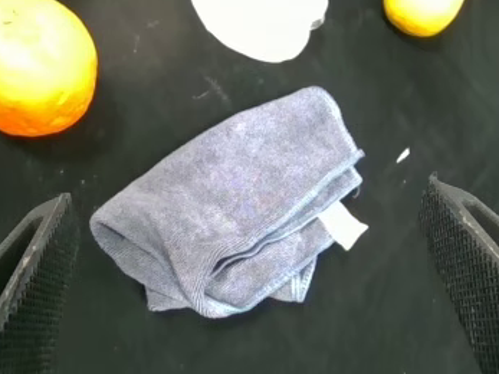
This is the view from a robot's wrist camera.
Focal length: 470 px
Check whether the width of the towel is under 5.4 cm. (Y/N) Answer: N
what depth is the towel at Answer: About 28.2 cm from the camera.
